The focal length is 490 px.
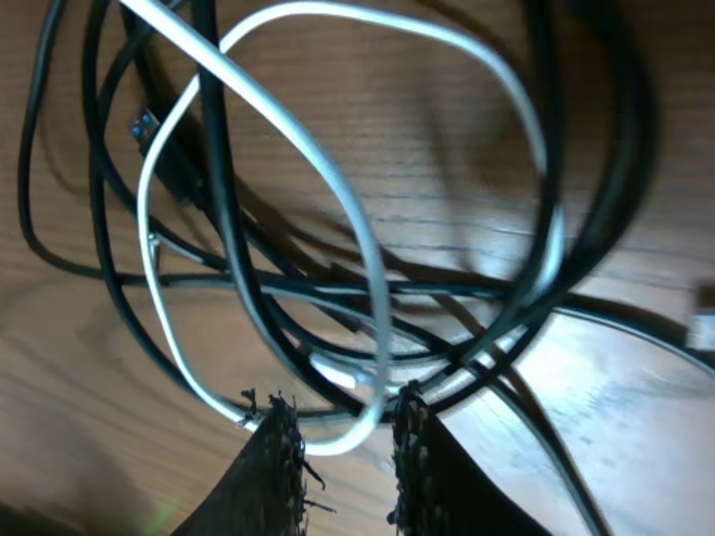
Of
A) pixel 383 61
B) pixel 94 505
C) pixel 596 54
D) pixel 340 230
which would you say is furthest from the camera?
pixel 94 505

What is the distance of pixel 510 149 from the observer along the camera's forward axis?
0.13 m

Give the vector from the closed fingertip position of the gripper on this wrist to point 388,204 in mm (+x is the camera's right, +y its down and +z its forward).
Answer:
(15, -54, 58)

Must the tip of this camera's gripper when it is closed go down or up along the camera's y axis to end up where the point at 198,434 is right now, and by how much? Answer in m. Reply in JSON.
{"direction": "down", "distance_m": 0.045}

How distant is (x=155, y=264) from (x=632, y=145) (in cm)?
17.1

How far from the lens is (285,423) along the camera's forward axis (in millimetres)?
83

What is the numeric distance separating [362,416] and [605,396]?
7.4 cm

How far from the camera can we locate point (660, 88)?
0.12 meters

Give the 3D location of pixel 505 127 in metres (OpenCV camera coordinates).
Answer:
(0.040, -0.038, 0.132)

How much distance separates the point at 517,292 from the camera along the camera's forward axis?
0.14 m

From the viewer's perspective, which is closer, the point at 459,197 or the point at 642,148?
the point at 642,148

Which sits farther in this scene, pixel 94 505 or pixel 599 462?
pixel 94 505

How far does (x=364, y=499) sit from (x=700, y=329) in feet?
0.45

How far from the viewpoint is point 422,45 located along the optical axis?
0.13 m

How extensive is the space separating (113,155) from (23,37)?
0.206 feet

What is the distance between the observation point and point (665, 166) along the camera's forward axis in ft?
0.40

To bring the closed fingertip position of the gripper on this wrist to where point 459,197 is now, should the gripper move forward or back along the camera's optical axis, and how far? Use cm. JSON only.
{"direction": "forward", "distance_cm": 4.8}

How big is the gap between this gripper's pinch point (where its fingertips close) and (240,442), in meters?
0.14

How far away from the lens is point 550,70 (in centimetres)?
12.2

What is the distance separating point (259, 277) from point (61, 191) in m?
0.11

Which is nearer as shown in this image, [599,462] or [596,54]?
[596,54]

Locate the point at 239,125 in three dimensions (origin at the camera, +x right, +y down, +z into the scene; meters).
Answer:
(-0.041, -0.049, 0.164)

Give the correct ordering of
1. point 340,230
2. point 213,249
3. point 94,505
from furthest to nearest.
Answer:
point 94,505 → point 213,249 → point 340,230

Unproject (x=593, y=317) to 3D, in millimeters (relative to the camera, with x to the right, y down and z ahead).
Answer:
(65, 14, 137)

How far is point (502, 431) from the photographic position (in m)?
0.16

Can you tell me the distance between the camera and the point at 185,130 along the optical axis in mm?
173

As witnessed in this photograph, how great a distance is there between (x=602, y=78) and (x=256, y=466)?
0.12 meters
